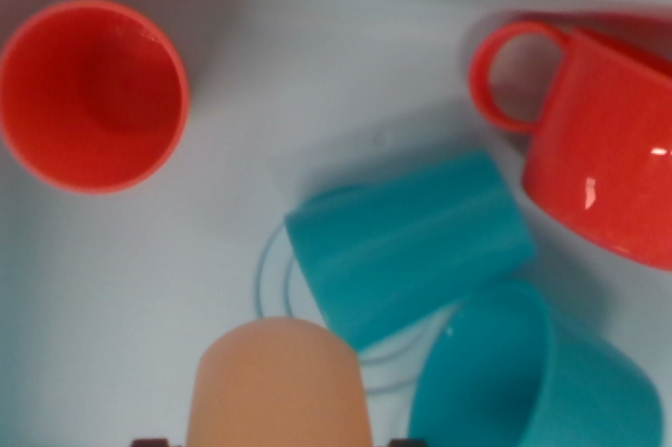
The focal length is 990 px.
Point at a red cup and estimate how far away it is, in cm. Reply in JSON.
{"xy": [92, 97], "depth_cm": 26.0}
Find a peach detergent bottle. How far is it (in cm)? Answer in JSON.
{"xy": [282, 416], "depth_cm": 14.9}
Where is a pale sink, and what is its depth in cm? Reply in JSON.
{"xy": [80, 387], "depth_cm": 27.3}
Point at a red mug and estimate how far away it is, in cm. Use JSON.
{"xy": [643, 150], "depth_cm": 22.0}
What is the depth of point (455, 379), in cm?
26.1
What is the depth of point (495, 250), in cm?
23.8
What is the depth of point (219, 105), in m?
0.262
